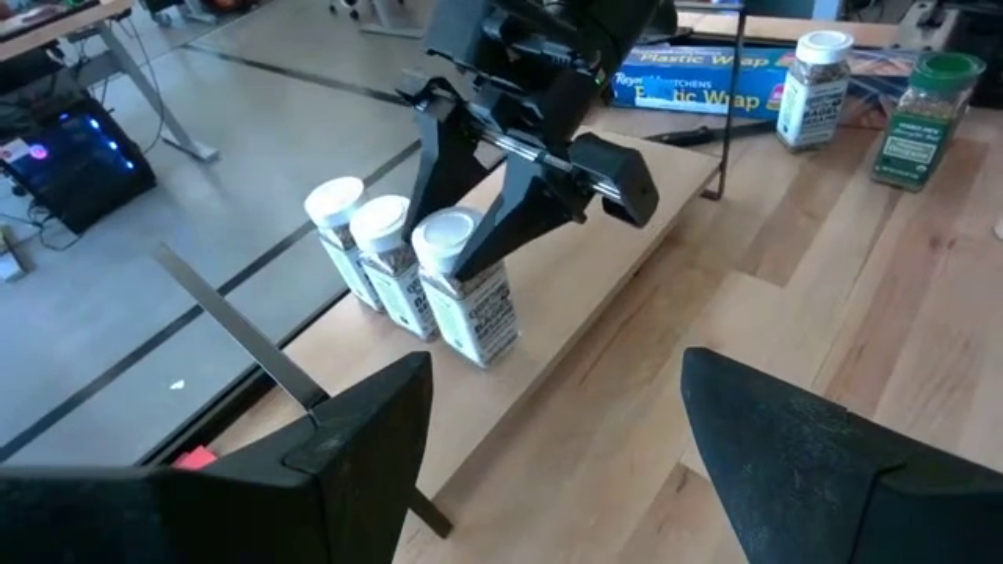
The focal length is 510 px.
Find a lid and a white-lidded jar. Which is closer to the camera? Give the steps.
Lid: pixel (336, 198), depth ≈ 36.4 cm
White-lidded jar: pixel (472, 304), depth ≈ 31.1 cm
Comparison: 31.1 < 36.4
Answer: white-lidded jar
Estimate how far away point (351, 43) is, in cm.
353.1
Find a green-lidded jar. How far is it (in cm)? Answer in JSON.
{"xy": [931, 108], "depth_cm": 40.8}
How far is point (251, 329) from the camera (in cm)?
24.1
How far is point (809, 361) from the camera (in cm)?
36.7
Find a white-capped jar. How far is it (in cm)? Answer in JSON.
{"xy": [387, 257], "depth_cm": 33.6}
